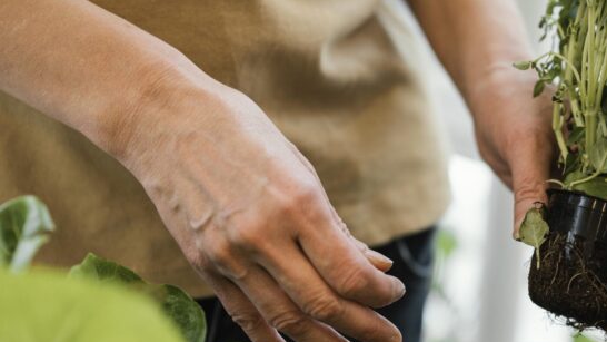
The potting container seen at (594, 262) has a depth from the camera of 819 millimeters.
